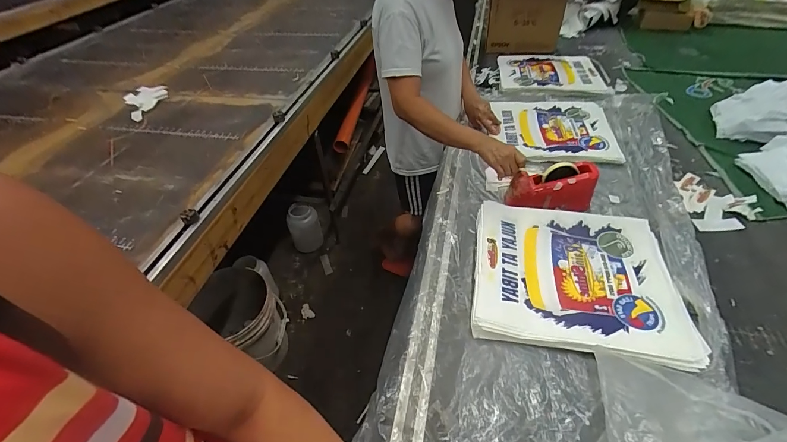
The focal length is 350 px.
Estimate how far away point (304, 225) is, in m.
1.736
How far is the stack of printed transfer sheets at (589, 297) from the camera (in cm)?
73.2
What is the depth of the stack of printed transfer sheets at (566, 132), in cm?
111.8
